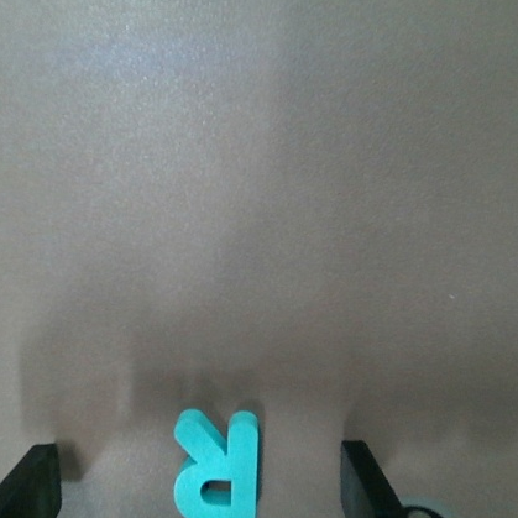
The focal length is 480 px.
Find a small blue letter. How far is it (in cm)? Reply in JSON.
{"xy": [218, 460], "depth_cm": 14.4}
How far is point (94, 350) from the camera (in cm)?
15.1
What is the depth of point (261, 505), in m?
0.154
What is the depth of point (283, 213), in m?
0.145
